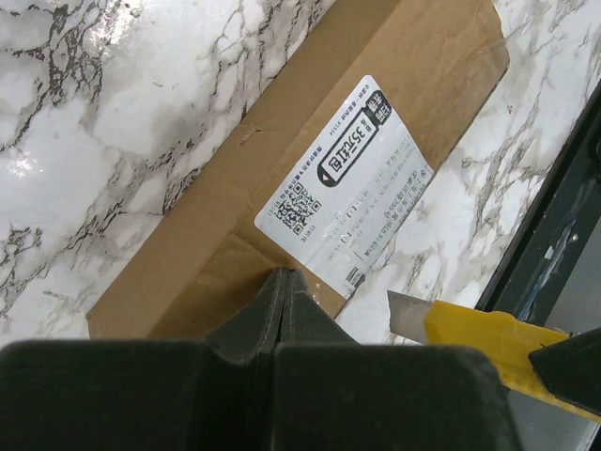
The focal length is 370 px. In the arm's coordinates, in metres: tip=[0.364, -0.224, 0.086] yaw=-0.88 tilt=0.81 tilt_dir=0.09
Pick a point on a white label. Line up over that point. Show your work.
White label: at (336, 210)
Where the gripper would land: (228, 238)
Error right in the picture ≈ 0.023 m
Error up in the picture ≈ 0.025 m
Picture right, in the arm's axes = (cos(yaw), sin(yaw)) = (cos(-0.88), sin(-0.88)) = (0.637, -0.771)
Picture up, in the arm's axes = (-sin(yaw), cos(yaw)) = (0.771, 0.637)
Move = error right × picture right + error up × picture up = 0.023 × (0.637, -0.771) + 0.025 × (0.771, 0.637) = (0.034, -0.002) m
New position = tip + move = (0.364, -0.224) + (0.034, -0.002) = (0.398, -0.226) m
Distance to move = √(0.034² + (-0.002)²) = 0.034 m
Already lined up (within 0.02 m)? 0.034 ≥ 0.02, so no
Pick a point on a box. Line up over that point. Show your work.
Box: at (420, 61)
Where the gripper would land: (228, 238)
Error right in the picture ≈ 0.064 m
Error up in the picture ≈ 0.086 m
Picture right, in the arm's axes = (cos(yaw), sin(yaw)) = (cos(-0.88), sin(-0.88)) = (0.637, -0.771)
Picture up, in the arm's axes = (-sin(yaw), cos(yaw)) = (0.771, 0.637)
Move = error right × picture right + error up × picture up = 0.064 × (0.637, -0.771) + 0.086 × (0.771, 0.637) = (0.107, 0.005) m
New position = tip + move = (0.364, -0.224) + (0.107, 0.005) = (0.471, -0.219) m
Distance to move = √(0.107² + 0.005²) = 0.107 m
Already lined up (within 0.02 m)? 0.107 ≥ 0.02, so no
